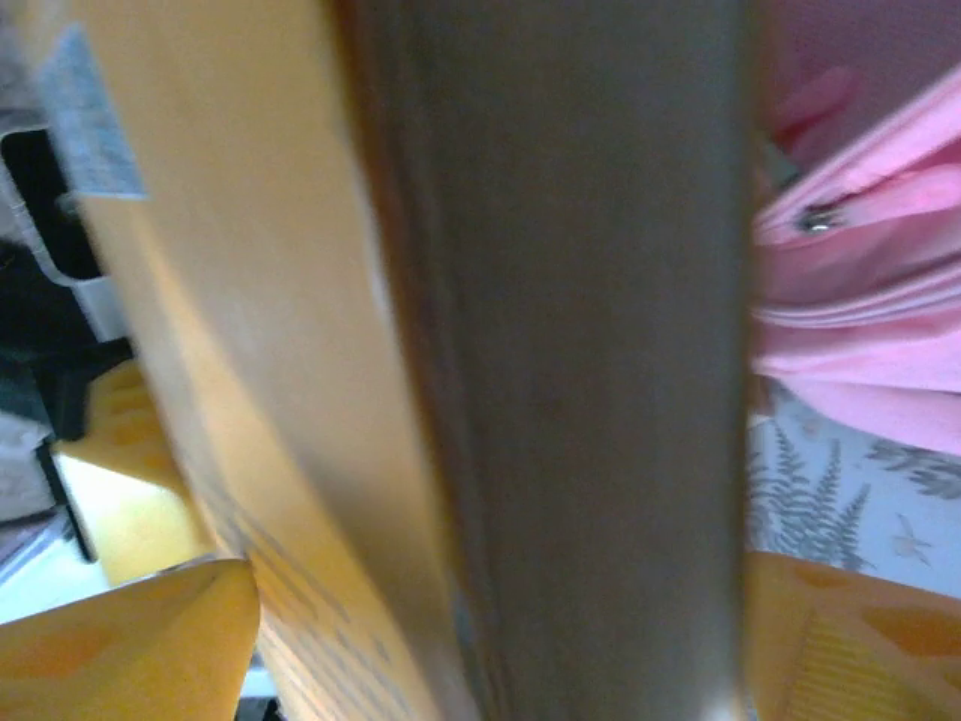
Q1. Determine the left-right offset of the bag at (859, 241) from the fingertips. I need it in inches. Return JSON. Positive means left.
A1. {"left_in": -4.5}

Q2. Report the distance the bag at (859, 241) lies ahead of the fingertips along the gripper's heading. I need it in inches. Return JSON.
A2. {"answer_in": 4.2}

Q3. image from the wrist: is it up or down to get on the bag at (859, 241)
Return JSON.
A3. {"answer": "up"}

